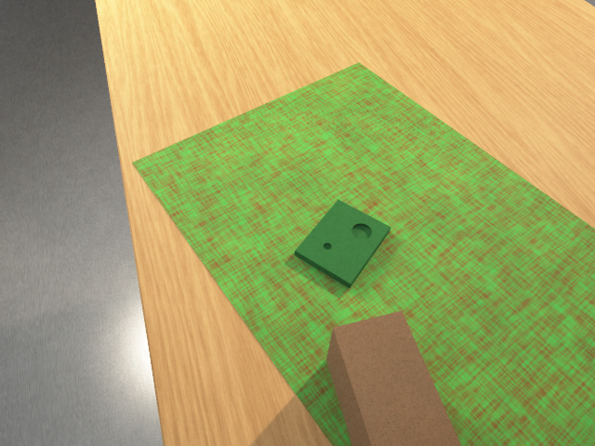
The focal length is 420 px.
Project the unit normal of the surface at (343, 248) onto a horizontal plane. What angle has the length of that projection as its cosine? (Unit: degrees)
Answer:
90°.
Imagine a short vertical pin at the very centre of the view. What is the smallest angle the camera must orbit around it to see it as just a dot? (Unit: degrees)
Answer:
37°.
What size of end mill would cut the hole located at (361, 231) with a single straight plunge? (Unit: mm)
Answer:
21mm.
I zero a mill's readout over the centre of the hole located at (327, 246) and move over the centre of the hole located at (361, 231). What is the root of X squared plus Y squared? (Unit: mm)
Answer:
41mm.
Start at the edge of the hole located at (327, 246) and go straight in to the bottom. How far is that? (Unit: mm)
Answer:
4mm.
